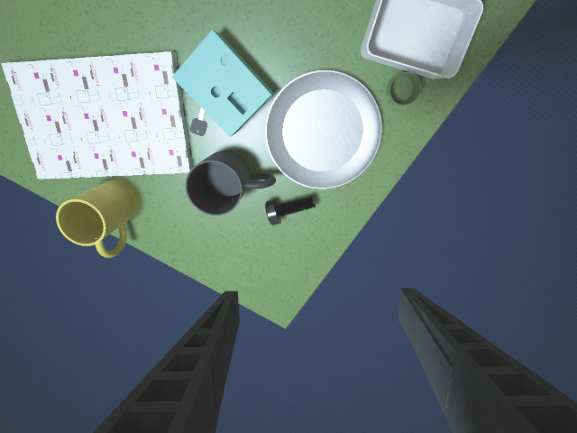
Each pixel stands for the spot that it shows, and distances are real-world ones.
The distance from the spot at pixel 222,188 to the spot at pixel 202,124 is 0.096 metres.
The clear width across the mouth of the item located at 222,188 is 0.069 metres.
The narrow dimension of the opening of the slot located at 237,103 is 0.012 metres.
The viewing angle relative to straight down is 21°.
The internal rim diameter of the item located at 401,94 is 0.038 metres.
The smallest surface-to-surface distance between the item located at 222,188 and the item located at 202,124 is 0.029 metres.
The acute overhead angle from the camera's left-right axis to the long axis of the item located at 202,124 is 70°.
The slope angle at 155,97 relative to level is 0°.
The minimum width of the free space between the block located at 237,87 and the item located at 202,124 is 0.006 metres.
